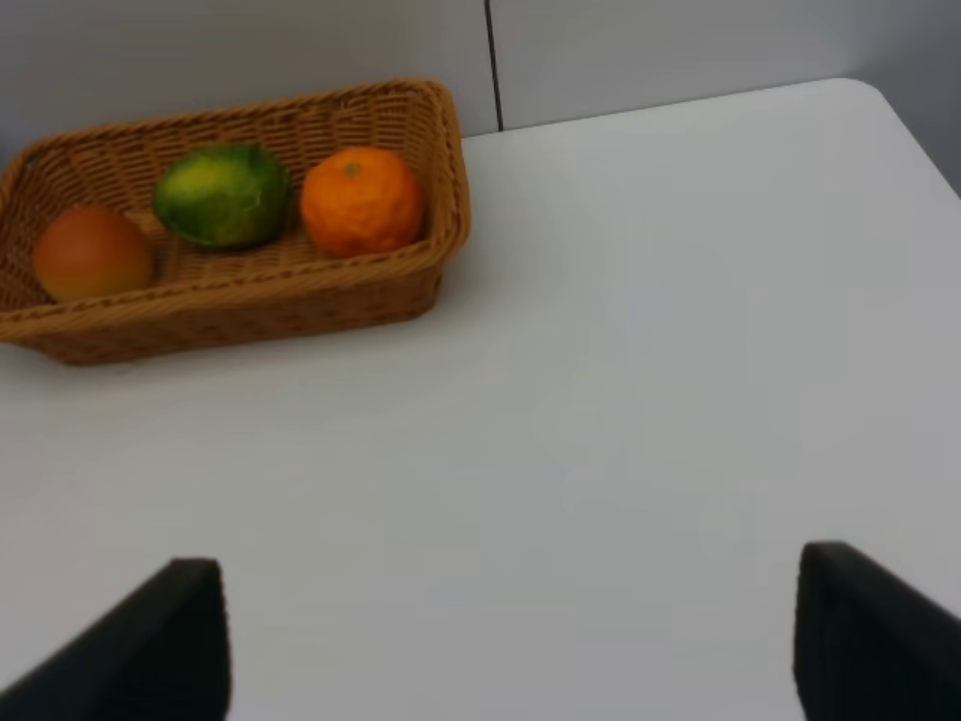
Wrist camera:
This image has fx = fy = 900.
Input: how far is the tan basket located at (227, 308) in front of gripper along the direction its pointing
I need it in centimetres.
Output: 38.9
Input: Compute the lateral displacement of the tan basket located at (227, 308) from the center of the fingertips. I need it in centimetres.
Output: 14.5 left
